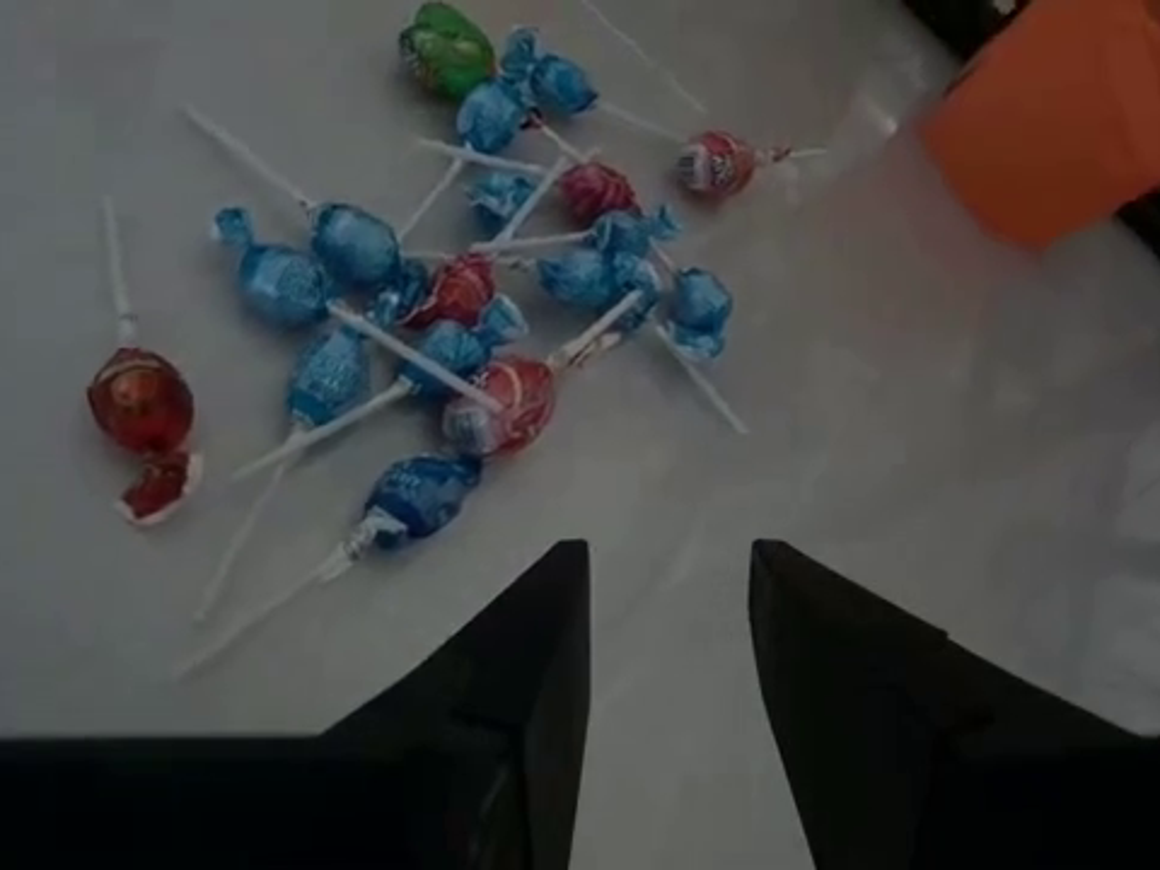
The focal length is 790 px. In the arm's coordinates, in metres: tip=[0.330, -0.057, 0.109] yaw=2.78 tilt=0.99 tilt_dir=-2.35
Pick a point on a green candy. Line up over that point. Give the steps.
Green candy: at (443, 44)
Where the gripper would land: (417, 710)
Offset right in the picture ≈ -0.024 m, after correcting for the viewing angle (in raw pixels, the point is right of the landing spot)
Offset up in the picture ≈ 0.211 m
Picture right, in the arm's axes = (cos(yaw), sin(yaw)) = (cos(2.78), sin(2.78)) = (-0.935, 0.354)
Picture up, in the arm's axes = (-sin(yaw), cos(yaw)) = (-0.354, -0.935)
Move = offset right × picture right + offset up × picture up = -0.024 × (-0.935, 0.354) + 0.211 × (-0.354, -0.935) = (-0.052, -0.206) m
Target = tip + move = (0.330, -0.057) + (-0.052, -0.206) = (0.278, -0.263) m
Length of the move = √((-0.052)² + (-0.206)²) = 0.212 m
Already lined up (within 0.02 m)? 0.212 ≥ 0.02, so no
